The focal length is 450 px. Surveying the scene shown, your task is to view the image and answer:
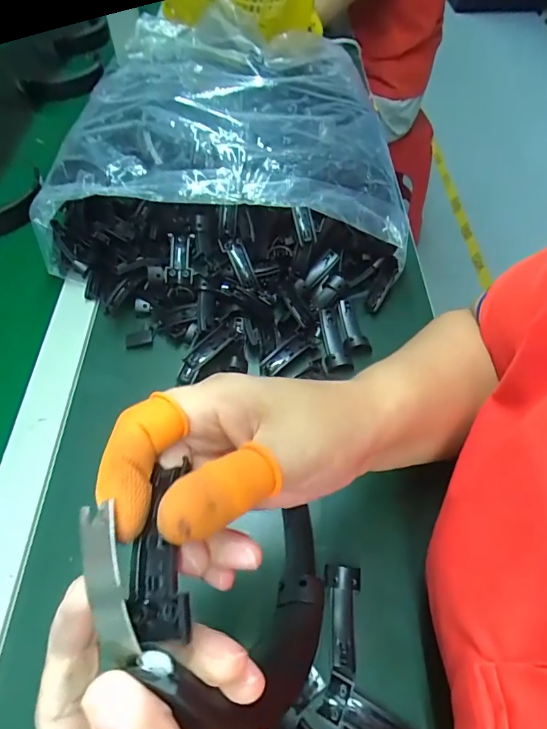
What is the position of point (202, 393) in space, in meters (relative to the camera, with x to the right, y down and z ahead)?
(-0.029, 0.012, 0.184)

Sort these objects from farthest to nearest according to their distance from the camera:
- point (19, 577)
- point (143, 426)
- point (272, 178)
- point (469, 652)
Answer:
point (272, 178) > point (19, 577) > point (469, 652) > point (143, 426)

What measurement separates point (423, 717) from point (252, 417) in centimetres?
24.1

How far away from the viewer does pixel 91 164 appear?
42.9 cm

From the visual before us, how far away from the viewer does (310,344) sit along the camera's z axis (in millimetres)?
436

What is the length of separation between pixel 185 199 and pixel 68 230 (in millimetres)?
145

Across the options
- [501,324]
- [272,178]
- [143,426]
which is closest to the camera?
[143,426]

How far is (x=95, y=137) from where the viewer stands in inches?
17.57

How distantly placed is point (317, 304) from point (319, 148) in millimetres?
157

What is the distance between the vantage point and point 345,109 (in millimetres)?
500

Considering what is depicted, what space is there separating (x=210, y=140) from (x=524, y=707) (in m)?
0.462

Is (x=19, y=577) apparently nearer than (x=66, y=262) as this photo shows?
Yes

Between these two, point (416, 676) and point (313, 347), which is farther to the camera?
point (313, 347)

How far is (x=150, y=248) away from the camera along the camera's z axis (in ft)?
1.455

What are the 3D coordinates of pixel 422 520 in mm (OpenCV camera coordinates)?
(112, 117, 342)

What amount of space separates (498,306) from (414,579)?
20.1cm

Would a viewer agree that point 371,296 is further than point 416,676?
Yes

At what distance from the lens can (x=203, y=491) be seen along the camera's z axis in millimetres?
153

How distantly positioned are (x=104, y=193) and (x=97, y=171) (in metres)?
0.031

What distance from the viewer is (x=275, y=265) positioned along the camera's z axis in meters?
0.450

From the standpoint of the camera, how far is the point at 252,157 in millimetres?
432

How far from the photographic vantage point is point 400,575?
33.0cm

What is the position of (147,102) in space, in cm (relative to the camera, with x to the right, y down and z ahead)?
(-13.1, -27.2, 46.1)
